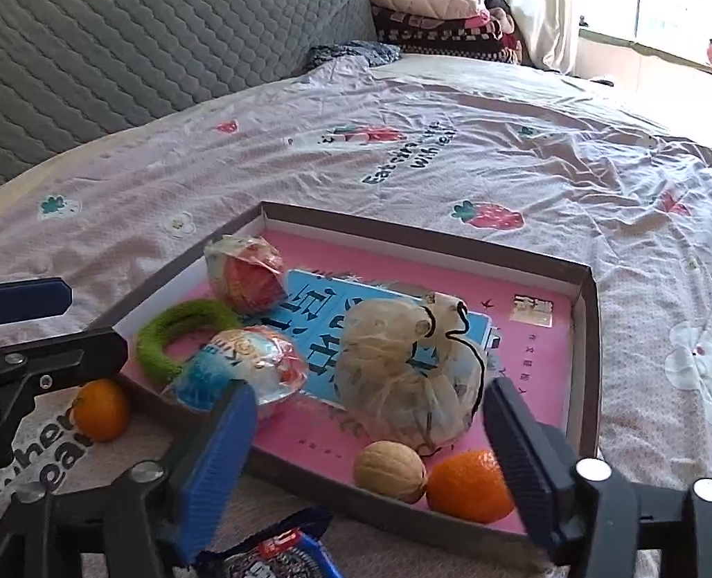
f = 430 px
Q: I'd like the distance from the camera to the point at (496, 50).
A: approx. 1.594 m
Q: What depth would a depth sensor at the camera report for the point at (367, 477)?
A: approx. 0.170 m
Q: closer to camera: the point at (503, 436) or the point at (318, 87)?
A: the point at (503, 436)
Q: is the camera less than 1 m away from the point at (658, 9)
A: no
